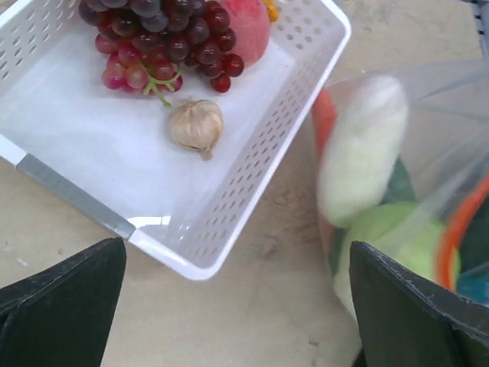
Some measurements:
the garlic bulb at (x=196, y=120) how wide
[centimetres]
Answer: I'd put it at 4.5 centimetres.
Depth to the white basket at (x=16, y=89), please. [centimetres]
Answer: The depth is 32.1 centimetres.
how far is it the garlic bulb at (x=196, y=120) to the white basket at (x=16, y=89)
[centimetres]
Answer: I get 14.4 centimetres.
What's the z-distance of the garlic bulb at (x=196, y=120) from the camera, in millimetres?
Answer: The depth is 347 millimetres.
